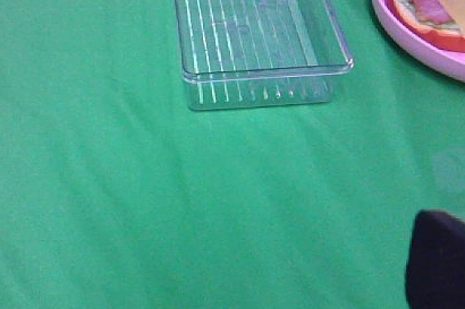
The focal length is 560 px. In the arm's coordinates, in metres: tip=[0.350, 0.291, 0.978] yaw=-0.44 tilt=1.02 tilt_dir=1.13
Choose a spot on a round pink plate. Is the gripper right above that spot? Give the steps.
Round pink plate: pixel (434, 60)
Where the gripper would land: below the picture
Offset right in the picture ≈ 0.218 m
Offset up in the picture ≈ 0.272 m
Picture right, in the arm's axes = (cos(yaw), sin(yaw)) = (cos(-0.44), sin(-0.44)) = (0.905, -0.426)
Picture up, in the arm's axes = (-sin(yaw), cos(yaw)) = (0.426, 0.905)
Move = offset right × picture right + offset up × picture up = 0.218 × (0.905, -0.426) + 0.272 × (0.426, 0.905) = (0.313, 0.153) m
Target = tip + move = (0.350, 0.291) + (0.313, 0.153) = (0.663, 0.444) m
Distance to move = √(0.313² + 0.153²) = 0.348 m
Lined up (within 0.02 m)? 0.348 ≥ 0.02, so no
